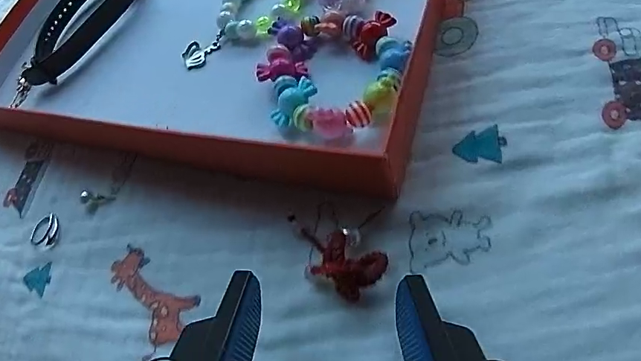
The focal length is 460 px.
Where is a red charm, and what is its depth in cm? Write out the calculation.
Pixel: (374, 30)
Edge pixels: (359, 55), (385, 12)
Size in the image = sqrt((385 - 359)^2 + (55 - 12)^2) = 50 px
True size ≈ 2.1 cm
Depth = focal length * true size / size in the image = 460 * 2.1 / 50 = 19.3 cm
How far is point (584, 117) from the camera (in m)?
0.146
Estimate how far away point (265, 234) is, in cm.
15.8
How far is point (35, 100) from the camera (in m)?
0.245
